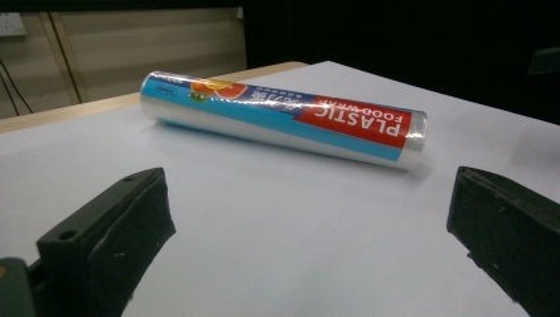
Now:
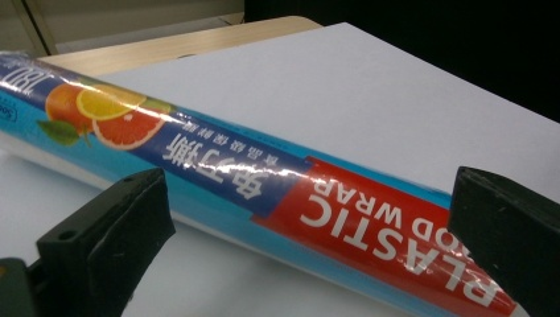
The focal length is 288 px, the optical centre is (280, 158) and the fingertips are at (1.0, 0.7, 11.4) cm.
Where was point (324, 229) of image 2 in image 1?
[325, 116]
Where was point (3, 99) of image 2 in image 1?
[169, 86]
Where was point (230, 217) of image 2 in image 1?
[283, 121]
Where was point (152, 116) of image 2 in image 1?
[241, 86]
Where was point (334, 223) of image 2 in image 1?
[329, 114]
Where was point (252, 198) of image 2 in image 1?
[292, 110]
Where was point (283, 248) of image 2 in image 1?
[307, 131]
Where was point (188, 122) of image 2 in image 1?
[258, 87]
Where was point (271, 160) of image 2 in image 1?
[298, 96]
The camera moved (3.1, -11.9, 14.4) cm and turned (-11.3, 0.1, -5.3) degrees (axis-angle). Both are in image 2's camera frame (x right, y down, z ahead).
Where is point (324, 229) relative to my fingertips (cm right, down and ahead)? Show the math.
Match in image 1: (325, 116)
Lens distortion: small
With the camera's turn undone = (325, 116) rotated by (11.3, -0.1, 5.3) degrees = (333, 60)
Parallax in y = 60 - 229 = -169 px
Pixels from centre = 60 - 158 = -98 px
Depth = (focal length * move down - pixels from centre * move ahead) / parallax = (288 * (-11.9) - (-98) * 14.4) / (-169) = (-3427.2 - (-1411.2)) / (-169) = -2016 / (-169) = 11.9 cm
Right of the camera = (x - centre x) * depth / focal length = (324 - 280) * 11.9 / 288 = 1.8 cm
Down from the camera = (y - centre y) * depth / focal length = (229 - 158) * 11.9 / 288 = 2.9 cm
Offset = (right, down, depth) - fingertips = (1.8, 2.9, 11.9) - (1.0, 0.7, 11.4) = (0.8, 2.2, 0.5) cm
Between the fingers? no
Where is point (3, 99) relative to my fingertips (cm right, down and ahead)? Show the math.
Match in image 1: (169, 86)
Lens distortion: small
With the camera's turn undone = (169, 86) rotated by (11.3, -0.1, 5.3) degrees = (170, 10)
Parallax in x = 170 - 3 = 167 px
Pixels from centre = 170 - 280 = -110 px
Depth = (focal length * move right - pixels from centre * move ahead) / parallax = (288 * 3.1 - (-110) * 14.4) / 167 = (892.8 - (-1584)) / 167 = 2476.8 / 167 = 14.8 cm
Right of the camera ~ -14.4 cm
Down from the camera ~ -3.1 cm
Offset = (right, down, depth) - fingertips = (-14.4, -3.1, 14.8) - (1.0, 0.7, 11.4) = (-15.4, -3.8, 3.4) cm
Between the fingers? no
